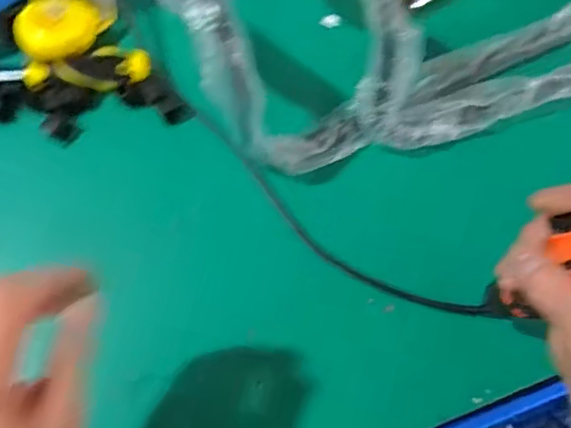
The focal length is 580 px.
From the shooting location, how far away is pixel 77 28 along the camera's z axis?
569 millimetres

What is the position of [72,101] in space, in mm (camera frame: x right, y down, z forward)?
(-199, -103, 547)

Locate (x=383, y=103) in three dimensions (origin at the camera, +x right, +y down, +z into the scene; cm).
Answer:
(8.3, -9.1, 49.8)

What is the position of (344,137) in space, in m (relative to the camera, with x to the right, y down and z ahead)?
(0.054, -0.068, 0.535)

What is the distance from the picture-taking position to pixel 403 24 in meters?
0.448

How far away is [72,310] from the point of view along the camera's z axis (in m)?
0.304

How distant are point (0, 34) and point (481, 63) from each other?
456 millimetres

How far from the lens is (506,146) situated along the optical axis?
1.960ft

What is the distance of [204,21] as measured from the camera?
0.425 metres

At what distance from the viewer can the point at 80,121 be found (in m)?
0.543

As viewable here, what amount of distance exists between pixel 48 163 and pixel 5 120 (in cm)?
5.8

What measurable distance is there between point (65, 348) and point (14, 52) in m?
0.388

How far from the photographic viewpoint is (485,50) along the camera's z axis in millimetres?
565

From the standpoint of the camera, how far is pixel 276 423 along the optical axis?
0.445 m

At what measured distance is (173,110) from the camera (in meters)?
0.549
